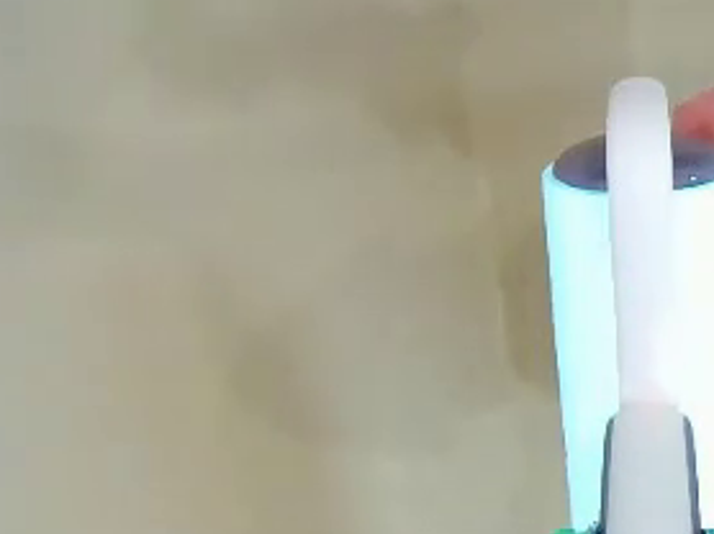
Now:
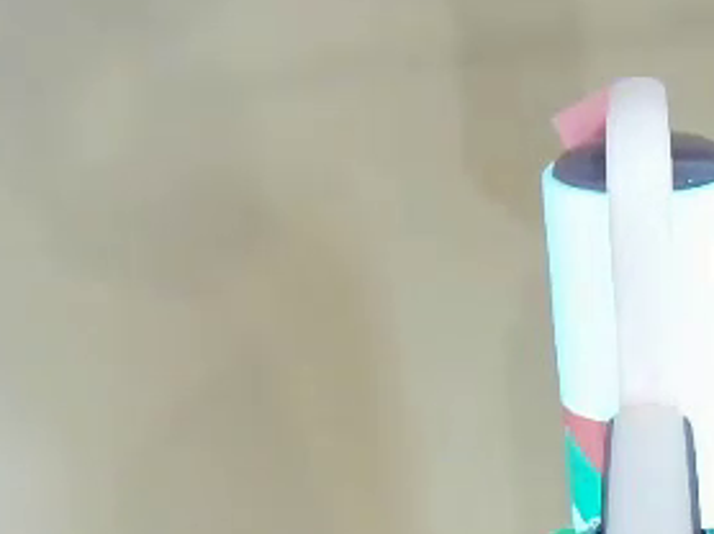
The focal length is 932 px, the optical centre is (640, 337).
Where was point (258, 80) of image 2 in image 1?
[207, 193]
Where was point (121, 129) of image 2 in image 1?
[34, 259]
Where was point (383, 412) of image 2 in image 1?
out of view
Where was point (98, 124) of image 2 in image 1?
[4, 253]
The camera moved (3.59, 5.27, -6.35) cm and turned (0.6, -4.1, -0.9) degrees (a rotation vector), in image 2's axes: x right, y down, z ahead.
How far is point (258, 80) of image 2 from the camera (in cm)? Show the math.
Same point in image 1: (207, 193)
Lens distortion: too large to triangulate
Depth by eye ~ 30.3 cm
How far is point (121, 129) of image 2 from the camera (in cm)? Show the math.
Same point in image 1: (34, 259)
Lens distortion: too large to triangulate
Depth by eye ~ 29.1 cm
